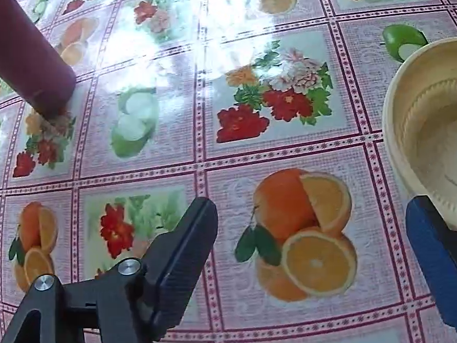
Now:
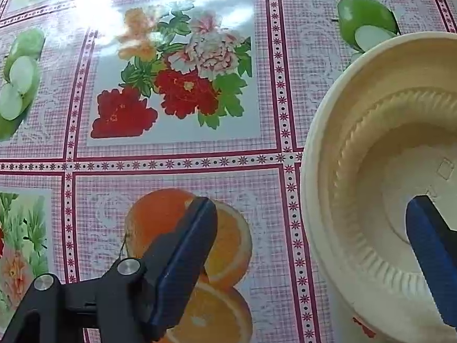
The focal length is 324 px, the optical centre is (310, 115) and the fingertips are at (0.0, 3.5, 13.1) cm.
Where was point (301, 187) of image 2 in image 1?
[380, 156]
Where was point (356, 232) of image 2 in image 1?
[423, 182]
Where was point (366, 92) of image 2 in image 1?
[412, 88]
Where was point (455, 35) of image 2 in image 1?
out of view
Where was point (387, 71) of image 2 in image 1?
[424, 69]
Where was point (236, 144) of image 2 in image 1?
[330, 133]
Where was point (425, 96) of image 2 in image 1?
[454, 85]
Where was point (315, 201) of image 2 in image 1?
[391, 165]
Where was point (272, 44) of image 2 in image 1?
[342, 65]
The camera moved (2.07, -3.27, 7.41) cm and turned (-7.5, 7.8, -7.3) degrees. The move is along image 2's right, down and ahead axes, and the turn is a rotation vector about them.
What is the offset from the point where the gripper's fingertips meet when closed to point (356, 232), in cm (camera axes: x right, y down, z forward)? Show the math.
Same point in image 1: (423, 182)
Lens distortion: small
With the camera's turn undone = (423, 182) rotated by (7.5, -7.8, 7.3) degrees = (368, 147)
Disparity in y = 147 - 232 = -85 px
Pixels from centre = 147 - 115 = 32 px
Depth = (focal length * move down - pixels from centre * move ahead) / disparity = (324 * (-3.27) - 32 * 7.41) / (-85) = (-1059.48 - 237.12) / (-85) = -1296.6 / (-85) = 15.3 cm
Right of the camera: about 2.3 cm
Down from the camera: about 5.8 cm
From the fingertips = (right, down, depth) - fingertips = (2.3, 5.8, 15.3) - (0.0, 3.5, 13.1) = (2.3, 2.3, 2.2) cm
Would closing now pinch that exact spot? no
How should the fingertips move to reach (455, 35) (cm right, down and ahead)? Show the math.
Same point in image 1: out of view, so can't triangulate
Estimated depth: about 14.7 cm
Right of the camera: about 7.3 cm
Down from the camera: about -4.0 cm
From the fingertips = (right, down, depth) - fingertips = (7.3, -4.0, 14.7) - (0.0, 3.5, 13.1) = (7.3, -7.5, 1.6) cm
Would closing now pinch that exact spot? no
